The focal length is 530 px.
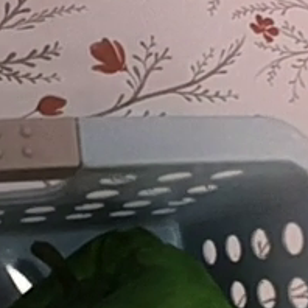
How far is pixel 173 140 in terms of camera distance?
0.390 ft

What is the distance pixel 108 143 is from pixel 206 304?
0.156ft

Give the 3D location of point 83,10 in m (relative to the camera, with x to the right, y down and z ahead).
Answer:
(-0.028, -0.060, 0.215)

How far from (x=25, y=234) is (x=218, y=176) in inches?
3.09

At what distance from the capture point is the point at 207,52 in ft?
0.756

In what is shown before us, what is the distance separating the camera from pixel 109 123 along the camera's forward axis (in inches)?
4.51

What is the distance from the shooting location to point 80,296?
0.418ft

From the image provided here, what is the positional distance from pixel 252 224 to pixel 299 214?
0.022m

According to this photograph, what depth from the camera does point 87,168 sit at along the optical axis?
0.113m

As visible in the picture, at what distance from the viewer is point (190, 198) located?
15.9cm

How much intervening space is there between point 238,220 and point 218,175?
0.112 feet

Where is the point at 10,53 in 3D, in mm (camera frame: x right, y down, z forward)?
(-55, -40, 199)

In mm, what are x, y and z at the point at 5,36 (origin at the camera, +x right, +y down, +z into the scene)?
(-57, -47, 200)

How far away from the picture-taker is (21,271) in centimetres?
17.8

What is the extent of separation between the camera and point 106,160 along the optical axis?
112 millimetres

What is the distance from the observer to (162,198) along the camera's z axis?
6.08 inches

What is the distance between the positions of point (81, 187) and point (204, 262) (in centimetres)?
7.1

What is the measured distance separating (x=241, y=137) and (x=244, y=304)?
0.062m
